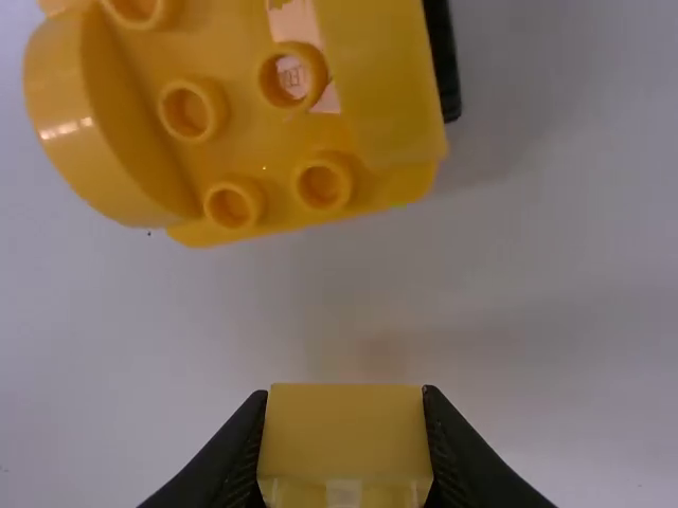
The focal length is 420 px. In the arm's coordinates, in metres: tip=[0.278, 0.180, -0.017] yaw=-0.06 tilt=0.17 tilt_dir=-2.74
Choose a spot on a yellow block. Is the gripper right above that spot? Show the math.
Yellow block: pixel (344, 434)
Spot straight below the gripper: (354, 352)
Error right in the image: about 0.002 m
Error up in the image: about 0.009 m (as if seen from straight overhead; perspective puts the point's pixel below the landing spot)
Image right, in the arm's axes = (cos(yaw), sin(yaw)) = (cos(-0.06), sin(-0.06)) = (0.998, -0.060)
Image up, in the arm's axes = (-sin(yaw), cos(yaw)) = (0.060, 0.998)
Move = error right * image right + error up * image up = 0.002 * (0.998, -0.060) + 0.009 * (0.060, 0.998) = (0.003, 0.009) m
Target = tip + move = (0.278, 0.180) + (0.003, 0.009) = (0.281, 0.189) m
Distance to move = sqrt(0.003^2 + 0.009^2) = 0.009 m
Lined up (within 0.02 m)? 0.009 < 0.02, so yes
